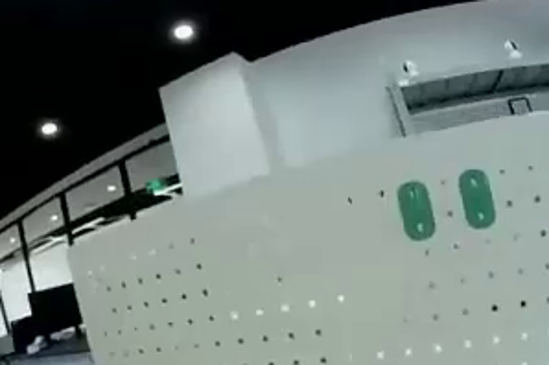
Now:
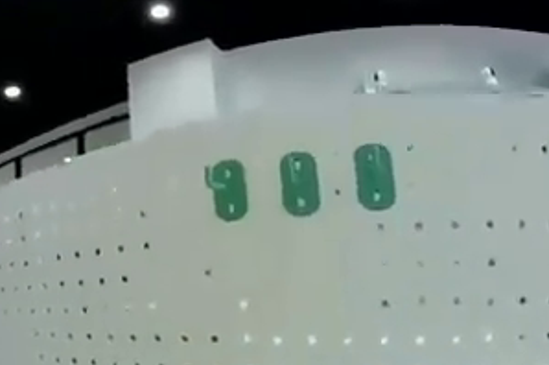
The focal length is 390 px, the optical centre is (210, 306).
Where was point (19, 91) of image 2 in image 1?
[55, 127]
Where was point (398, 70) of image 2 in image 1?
[423, 56]
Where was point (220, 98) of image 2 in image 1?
[255, 109]
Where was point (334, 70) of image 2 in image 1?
[361, 67]
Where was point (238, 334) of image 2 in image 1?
[346, 354]
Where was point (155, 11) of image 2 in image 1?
[179, 32]
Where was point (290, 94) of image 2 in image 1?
[322, 97]
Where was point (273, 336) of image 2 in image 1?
[377, 353]
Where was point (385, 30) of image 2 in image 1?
[402, 18]
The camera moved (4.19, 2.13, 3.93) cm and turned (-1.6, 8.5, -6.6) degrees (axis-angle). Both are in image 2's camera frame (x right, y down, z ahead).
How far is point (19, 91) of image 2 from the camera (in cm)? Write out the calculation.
Match in image 1: (55, 127)
Lens distortion: too large to triangulate
Depth by eye ≈ 286.6 cm
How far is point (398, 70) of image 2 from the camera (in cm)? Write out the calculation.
Match in image 1: (423, 56)
Lens distortion: too large to triangulate
Depth by eye ≈ 211.4 cm
